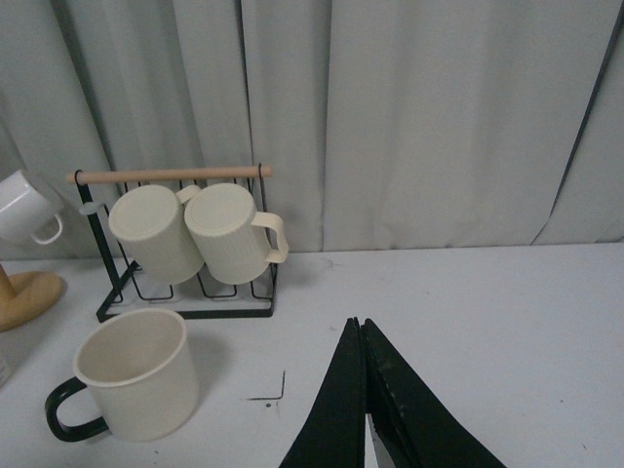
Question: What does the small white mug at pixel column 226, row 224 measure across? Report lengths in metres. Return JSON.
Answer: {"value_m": 0.086}

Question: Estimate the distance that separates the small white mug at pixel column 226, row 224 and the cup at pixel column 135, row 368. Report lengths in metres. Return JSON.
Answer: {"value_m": 0.173}

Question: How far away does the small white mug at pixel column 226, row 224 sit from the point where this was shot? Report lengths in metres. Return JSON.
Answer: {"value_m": 0.402}

